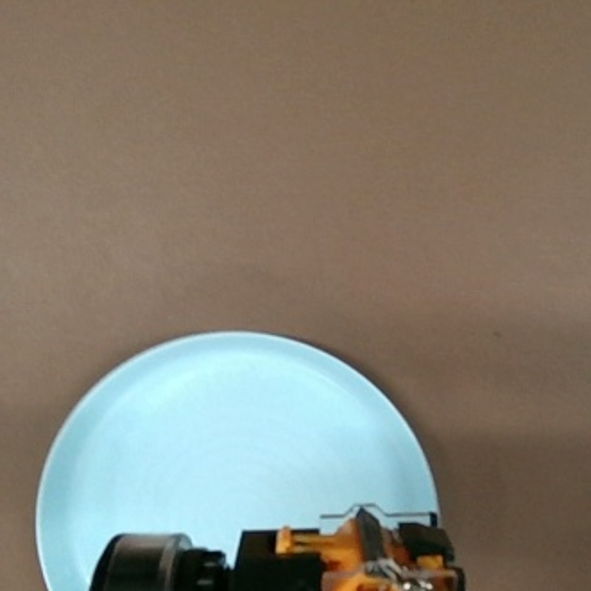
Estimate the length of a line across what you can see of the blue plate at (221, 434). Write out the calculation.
Physical size ≈ 16.7 cm
Edge pixels: (37, 507), (387, 400)
Size in pixels = √((387 - 37)² + (507 - 400)²) = 366 px
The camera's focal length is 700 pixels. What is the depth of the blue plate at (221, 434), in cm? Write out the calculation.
Distance = focal length × physical size / size in pixels = 700 × 16.7 / 366 = 31.9 cm
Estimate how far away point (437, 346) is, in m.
0.331
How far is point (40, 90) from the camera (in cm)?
31.3
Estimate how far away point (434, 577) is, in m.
0.126
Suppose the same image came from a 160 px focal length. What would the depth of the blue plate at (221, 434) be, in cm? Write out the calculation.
Distance = focal length × physical size / size in pixels = 160 × 16.7 / 366 = 7.3 cm
